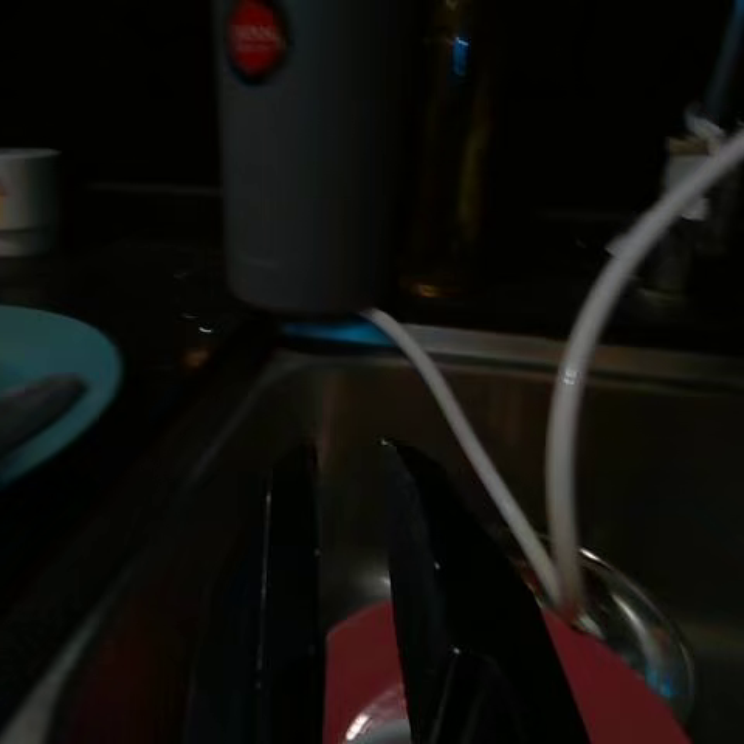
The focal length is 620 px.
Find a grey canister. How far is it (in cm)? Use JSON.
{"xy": [313, 70], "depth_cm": 34.7}
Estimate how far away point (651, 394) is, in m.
0.380
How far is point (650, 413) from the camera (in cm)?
38.3
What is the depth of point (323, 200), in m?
0.373
